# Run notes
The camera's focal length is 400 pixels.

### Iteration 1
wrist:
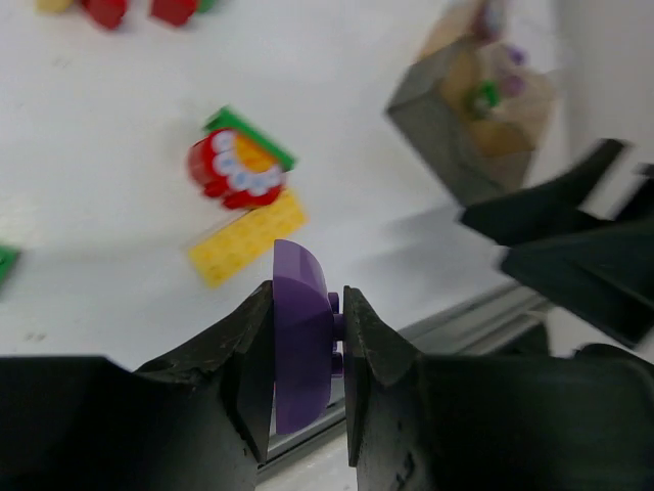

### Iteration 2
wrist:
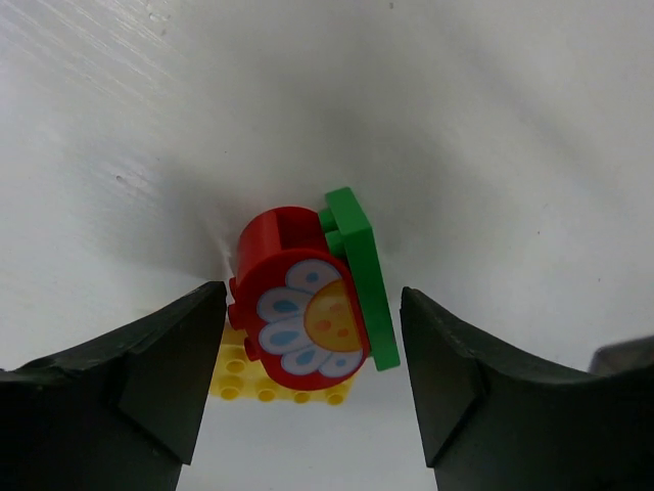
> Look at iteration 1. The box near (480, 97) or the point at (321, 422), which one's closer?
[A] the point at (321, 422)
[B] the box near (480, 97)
[A] the point at (321, 422)
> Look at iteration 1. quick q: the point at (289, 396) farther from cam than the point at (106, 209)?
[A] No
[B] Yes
[A] No
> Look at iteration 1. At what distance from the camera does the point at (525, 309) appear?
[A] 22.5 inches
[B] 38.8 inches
[A] 22.5 inches
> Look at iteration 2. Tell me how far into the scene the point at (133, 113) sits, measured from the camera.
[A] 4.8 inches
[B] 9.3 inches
[A] 4.8 inches
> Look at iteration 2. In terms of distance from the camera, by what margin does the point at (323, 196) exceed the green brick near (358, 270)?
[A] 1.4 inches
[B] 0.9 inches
[B] 0.9 inches
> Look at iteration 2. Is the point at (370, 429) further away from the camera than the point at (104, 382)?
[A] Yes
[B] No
[A] Yes
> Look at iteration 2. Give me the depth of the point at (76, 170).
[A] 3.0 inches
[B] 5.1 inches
[B] 5.1 inches
